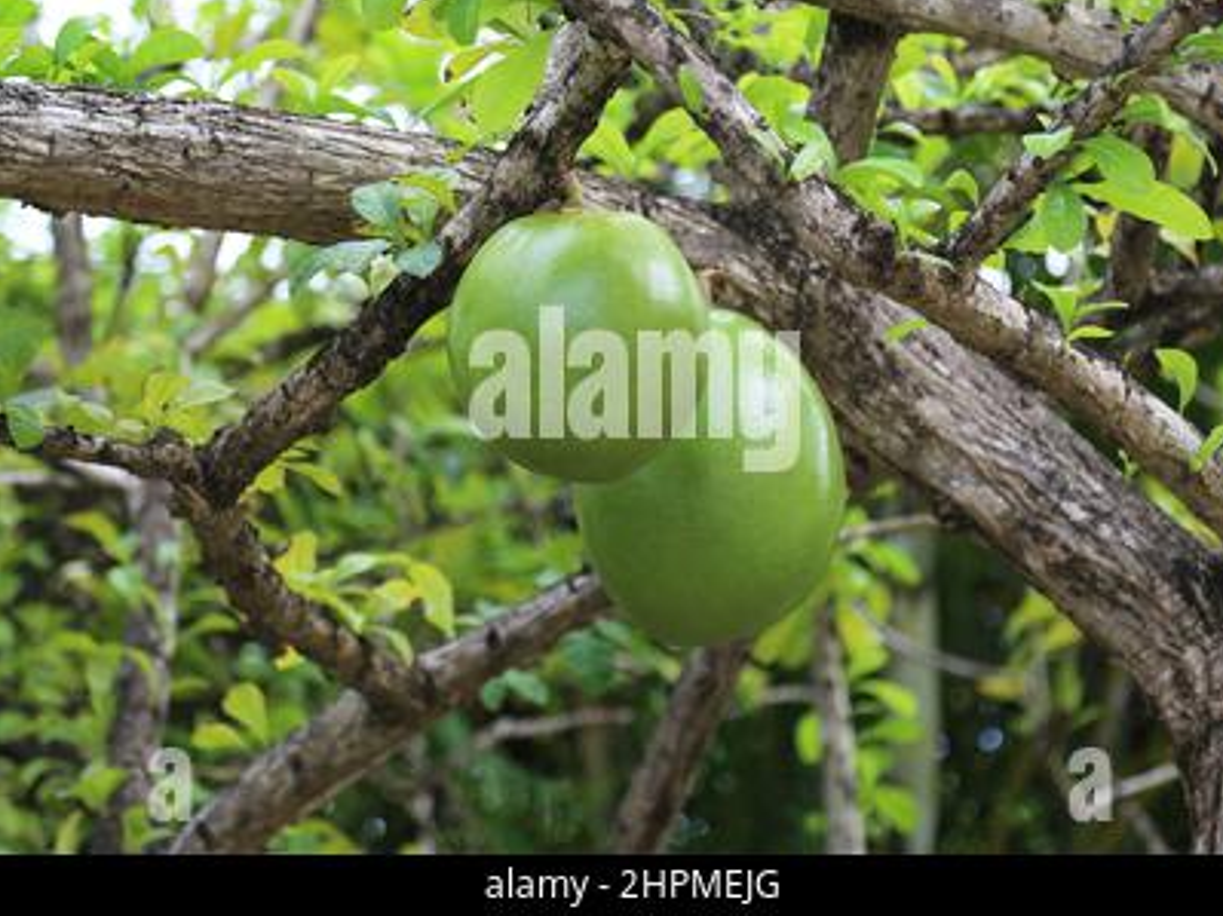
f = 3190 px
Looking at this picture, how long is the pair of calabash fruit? approximately 0.8 ft
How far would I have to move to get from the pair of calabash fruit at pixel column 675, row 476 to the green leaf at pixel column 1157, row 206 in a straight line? approximately 0.9 ft
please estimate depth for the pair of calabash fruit approximately 5.4 ft
